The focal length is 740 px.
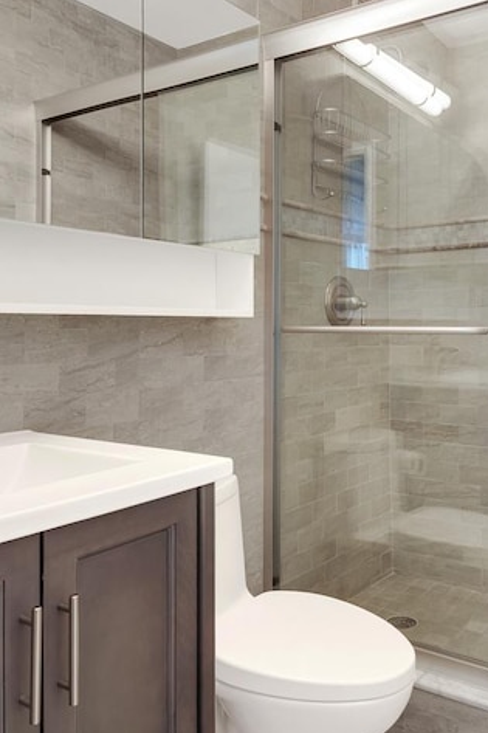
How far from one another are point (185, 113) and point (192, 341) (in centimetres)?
63

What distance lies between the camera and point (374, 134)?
209 centimetres

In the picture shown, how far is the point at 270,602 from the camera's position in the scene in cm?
186

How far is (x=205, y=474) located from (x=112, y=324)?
27.9 inches

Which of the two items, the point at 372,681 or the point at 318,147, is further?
the point at 318,147

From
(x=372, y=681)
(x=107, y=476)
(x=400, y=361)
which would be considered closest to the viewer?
(x=107, y=476)

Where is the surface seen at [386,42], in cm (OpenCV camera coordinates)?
(40, -92, 202)

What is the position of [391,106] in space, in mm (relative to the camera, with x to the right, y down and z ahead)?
(420, -743, 2036)

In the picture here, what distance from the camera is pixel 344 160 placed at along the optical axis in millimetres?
2151

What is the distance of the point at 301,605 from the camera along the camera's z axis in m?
1.83

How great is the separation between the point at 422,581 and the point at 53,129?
1.56 meters

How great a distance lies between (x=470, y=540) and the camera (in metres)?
2.04

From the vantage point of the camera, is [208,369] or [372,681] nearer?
[372,681]

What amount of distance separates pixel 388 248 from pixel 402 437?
1.84ft

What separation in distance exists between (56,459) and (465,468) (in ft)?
3.70

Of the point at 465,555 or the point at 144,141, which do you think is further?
the point at 465,555

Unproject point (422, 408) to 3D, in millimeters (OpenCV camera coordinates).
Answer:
(516, 118, 2099)

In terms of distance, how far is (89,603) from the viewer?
1.08 m

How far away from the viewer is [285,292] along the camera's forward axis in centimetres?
230

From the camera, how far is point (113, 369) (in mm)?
1856

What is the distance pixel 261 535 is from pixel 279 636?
2.33ft

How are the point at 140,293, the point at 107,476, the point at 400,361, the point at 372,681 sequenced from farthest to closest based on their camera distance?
the point at 400,361 > the point at 140,293 > the point at 372,681 > the point at 107,476

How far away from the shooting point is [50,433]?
1703 millimetres
